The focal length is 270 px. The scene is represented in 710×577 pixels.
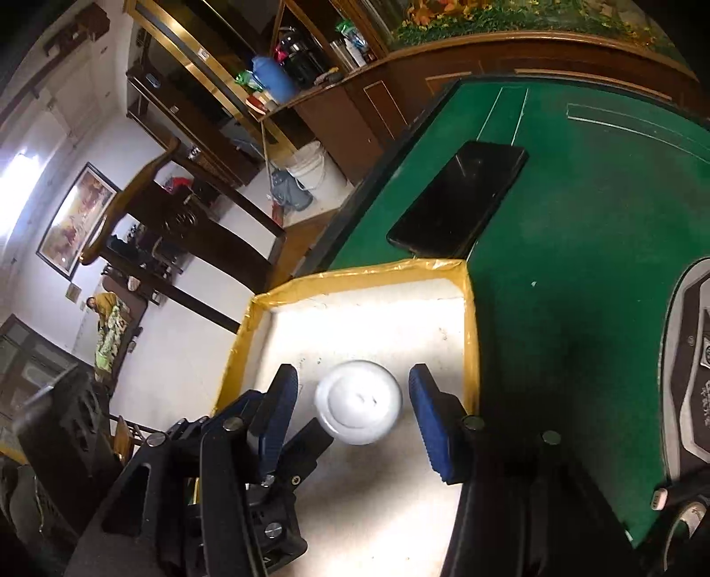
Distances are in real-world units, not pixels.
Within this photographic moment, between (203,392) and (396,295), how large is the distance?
6.023ft

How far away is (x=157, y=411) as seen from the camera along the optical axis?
5.919 feet

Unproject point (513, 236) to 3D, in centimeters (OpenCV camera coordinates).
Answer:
(12.1, -4.7, 17.8)

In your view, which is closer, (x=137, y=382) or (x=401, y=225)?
(x=401, y=225)

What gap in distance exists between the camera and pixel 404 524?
0.383ft

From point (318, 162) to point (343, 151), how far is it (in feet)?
0.755

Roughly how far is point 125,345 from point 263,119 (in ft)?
11.658

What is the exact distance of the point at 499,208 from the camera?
195 mm

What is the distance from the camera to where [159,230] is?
548 millimetres

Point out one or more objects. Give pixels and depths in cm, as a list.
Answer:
- black phone [461, 199]: 21.1 cm

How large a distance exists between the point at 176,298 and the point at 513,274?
663 mm

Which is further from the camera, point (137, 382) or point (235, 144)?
point (235, 144)

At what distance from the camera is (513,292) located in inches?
6.32

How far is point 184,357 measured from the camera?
1.907 m

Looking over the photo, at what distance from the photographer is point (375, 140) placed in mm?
1216

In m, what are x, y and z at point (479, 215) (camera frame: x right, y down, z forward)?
(0.100, -0.067, 0.195)

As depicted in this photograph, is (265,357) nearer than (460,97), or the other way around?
(265,357)

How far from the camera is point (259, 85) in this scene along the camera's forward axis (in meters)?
1.194
